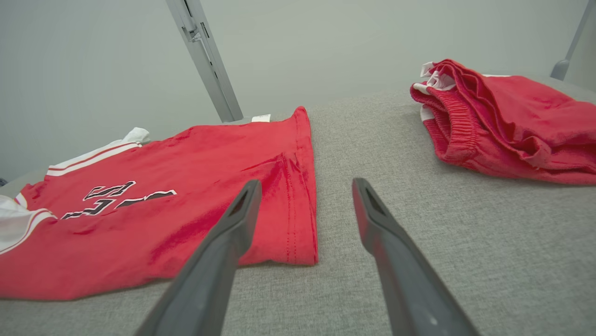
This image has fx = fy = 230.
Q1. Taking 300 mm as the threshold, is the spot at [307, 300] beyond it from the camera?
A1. No.

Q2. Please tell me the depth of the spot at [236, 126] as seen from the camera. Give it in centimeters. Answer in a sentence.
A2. The spot at [236, 126] has a depth from the camera of 33.0 cm.

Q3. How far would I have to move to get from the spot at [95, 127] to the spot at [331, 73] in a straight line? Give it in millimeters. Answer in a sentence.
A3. As the crow flies, the spot at [95, 127] to the spot at [331, 73] is 785 mm.

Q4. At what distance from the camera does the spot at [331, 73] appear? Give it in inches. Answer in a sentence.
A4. The camera sees the spot at [331, 73] at a depth of 25.0 in.

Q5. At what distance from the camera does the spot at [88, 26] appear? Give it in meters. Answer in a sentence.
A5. The camera sees the spot at [88, 26] at a depth of 0.572 m.

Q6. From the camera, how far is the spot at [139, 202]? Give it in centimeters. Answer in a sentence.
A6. The spot at [139, 202] lies at roughly 22.9 cm from the camera.

